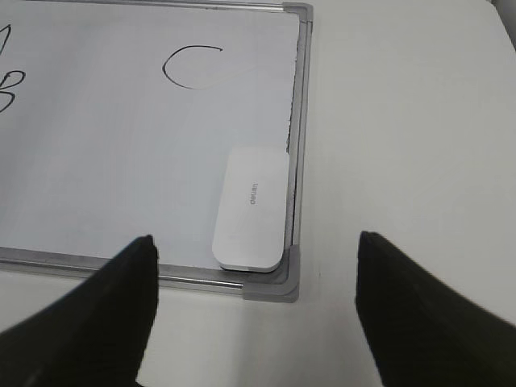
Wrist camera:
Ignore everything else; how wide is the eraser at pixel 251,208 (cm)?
Close to 6.1 centimeters.
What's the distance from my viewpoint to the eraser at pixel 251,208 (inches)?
13.9 inches or so.
